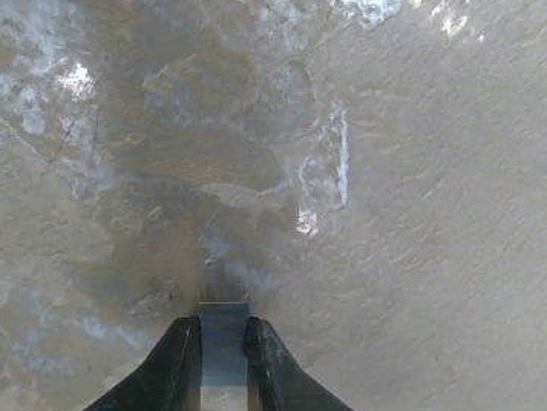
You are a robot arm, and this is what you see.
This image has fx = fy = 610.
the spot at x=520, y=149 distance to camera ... 145 millimeters
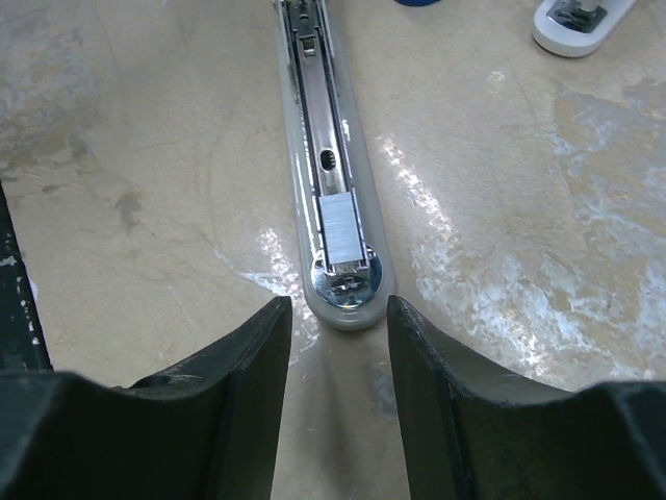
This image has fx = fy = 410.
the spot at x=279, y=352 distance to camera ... 121 millimeters
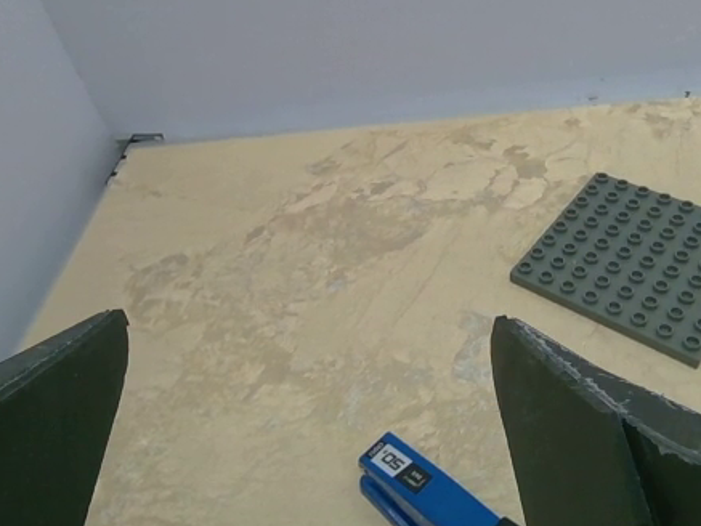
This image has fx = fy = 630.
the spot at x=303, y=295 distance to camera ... 469 millimeters
